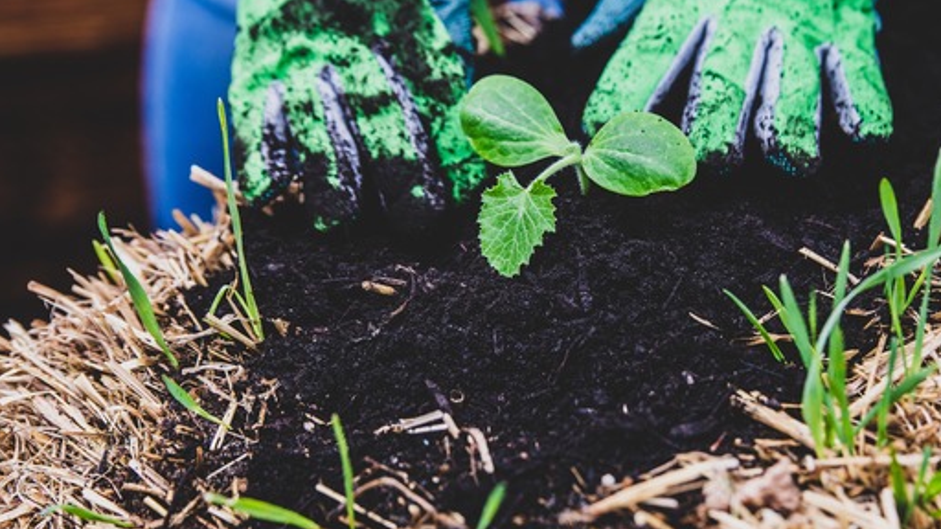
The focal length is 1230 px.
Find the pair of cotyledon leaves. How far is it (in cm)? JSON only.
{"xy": [544, 138], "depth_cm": 45.5}
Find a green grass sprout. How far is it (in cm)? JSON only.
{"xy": [238, 230], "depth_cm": 43.1}
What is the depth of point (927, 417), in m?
0.389
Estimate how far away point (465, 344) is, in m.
0.430
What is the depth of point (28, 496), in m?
0.413
